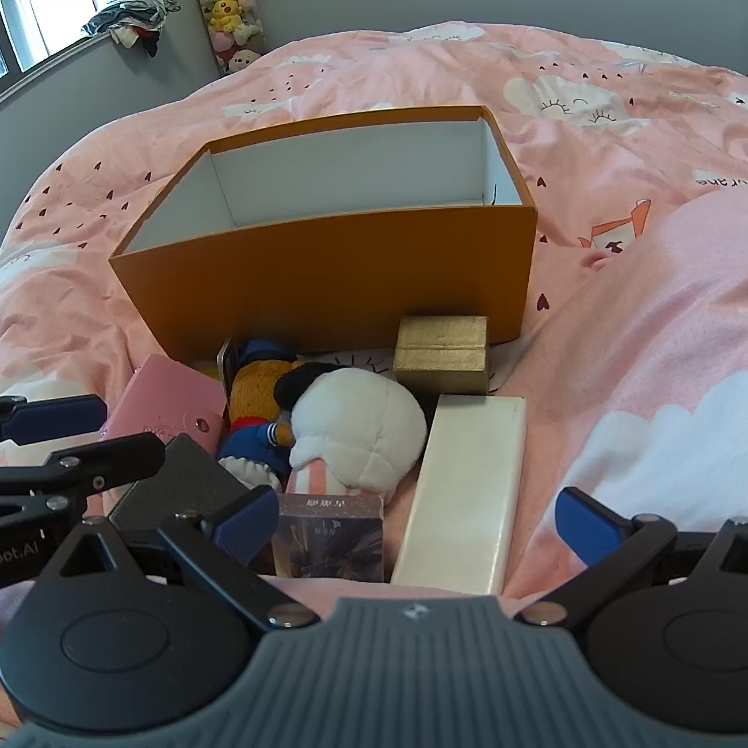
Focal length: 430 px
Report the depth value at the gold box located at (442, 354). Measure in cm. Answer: The gold box located at (442, 354) sits about 27.4 centimeters away.
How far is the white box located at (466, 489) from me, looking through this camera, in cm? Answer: Roughly 24.9 centimeters.
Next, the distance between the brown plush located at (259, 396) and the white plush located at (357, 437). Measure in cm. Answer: My estimate is 8.4 centimeters.
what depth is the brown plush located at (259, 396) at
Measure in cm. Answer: About 27.5 centimeters.
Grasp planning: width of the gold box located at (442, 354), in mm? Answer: Best guess: 60 millimeters.
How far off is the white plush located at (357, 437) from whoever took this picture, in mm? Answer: That's 238 millimeters.
